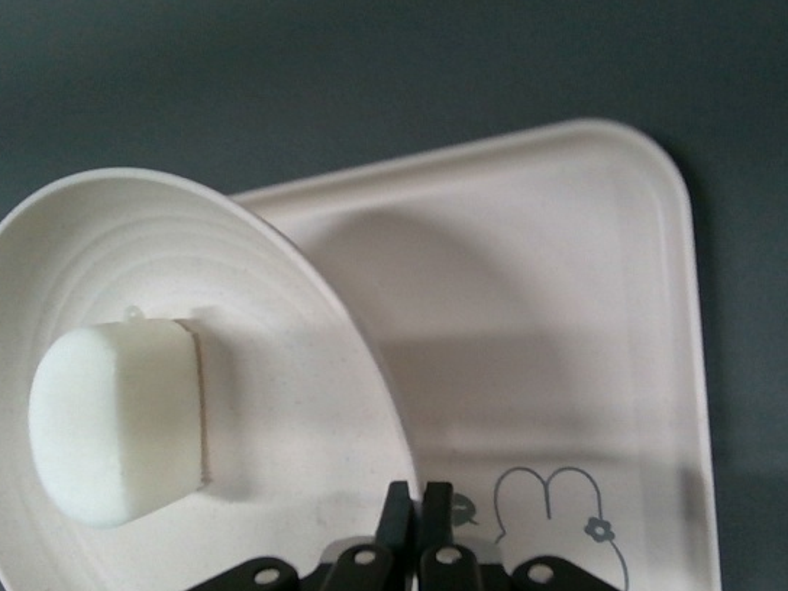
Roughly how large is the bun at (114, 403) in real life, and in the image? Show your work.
Actual size ≈ 5.9 cm
Edge pixels: (110, 322), (122, 524)
Size in the image = √((122 − 110)² + (524 − 322)²) = 202 px
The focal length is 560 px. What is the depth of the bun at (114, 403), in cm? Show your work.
Distance from the camera = focal length × actual size / size in the image = 560 × 5.9 / 202 = 16.4 cm
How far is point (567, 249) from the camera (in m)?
0.201
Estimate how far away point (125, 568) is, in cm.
21.0
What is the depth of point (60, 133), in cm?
30.1
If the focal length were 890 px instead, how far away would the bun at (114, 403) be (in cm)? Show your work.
Distance from the camera = focal length × actual size / size in the image = 890 × 5.9 / 202 = 26.0 cm
